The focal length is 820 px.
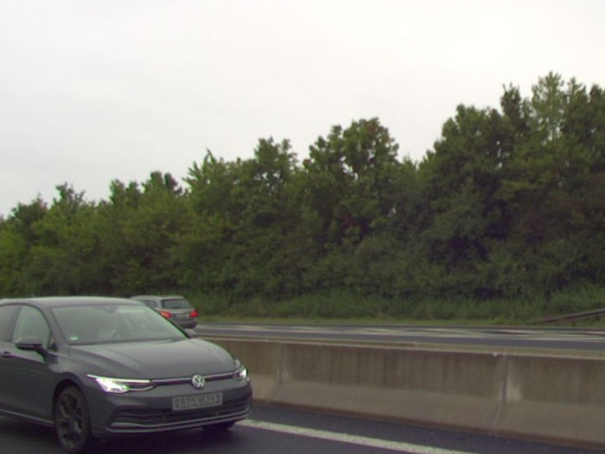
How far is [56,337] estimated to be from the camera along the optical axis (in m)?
10.5

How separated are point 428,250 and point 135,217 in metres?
24.6

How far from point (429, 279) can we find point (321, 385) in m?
35.8

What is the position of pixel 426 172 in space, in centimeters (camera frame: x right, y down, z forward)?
(800, -340, 5281)

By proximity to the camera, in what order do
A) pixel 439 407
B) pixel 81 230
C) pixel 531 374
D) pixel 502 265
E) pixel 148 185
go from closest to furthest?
1. pixel 531 374
2. pixel 439 407
3. pixel 502 265
4. pixel 148 185
5. pixel 81 230

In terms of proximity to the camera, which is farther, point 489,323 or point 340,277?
point 340,277

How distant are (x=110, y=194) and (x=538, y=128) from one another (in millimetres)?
40108

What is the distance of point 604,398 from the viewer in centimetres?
724

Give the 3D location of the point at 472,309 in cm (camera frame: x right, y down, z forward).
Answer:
(883, 413, 4181)

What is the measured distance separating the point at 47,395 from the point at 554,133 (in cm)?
3752

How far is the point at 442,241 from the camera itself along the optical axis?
145ft

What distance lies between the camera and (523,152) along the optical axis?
43312 mm

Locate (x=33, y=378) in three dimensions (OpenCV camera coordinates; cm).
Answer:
(-263, 147, 849)

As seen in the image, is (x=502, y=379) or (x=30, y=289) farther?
(x=30, y=289)

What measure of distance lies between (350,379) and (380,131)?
1742 inches

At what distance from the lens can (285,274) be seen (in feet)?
175

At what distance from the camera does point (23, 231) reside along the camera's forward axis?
76.8m

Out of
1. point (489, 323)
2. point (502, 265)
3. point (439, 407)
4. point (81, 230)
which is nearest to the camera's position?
point (439, 407)

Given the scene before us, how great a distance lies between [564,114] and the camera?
4376 centimetres

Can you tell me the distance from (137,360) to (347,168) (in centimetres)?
4843

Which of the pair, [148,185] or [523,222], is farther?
[148,185]

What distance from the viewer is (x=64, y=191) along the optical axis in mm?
77175

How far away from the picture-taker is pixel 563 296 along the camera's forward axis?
128 ft
